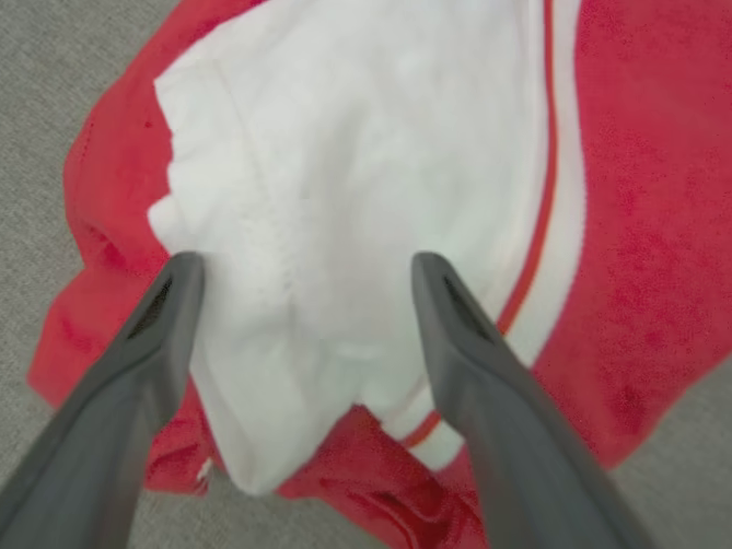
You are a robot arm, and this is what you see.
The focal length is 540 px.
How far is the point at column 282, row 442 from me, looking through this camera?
Approximately 113 mm.
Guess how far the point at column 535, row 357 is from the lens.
About 122 mm from the camera.
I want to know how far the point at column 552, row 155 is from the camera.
It's 124 mm away.
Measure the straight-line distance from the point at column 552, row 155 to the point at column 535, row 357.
approx 45 mm
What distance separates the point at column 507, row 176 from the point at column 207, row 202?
Around 65 mm, point to point.
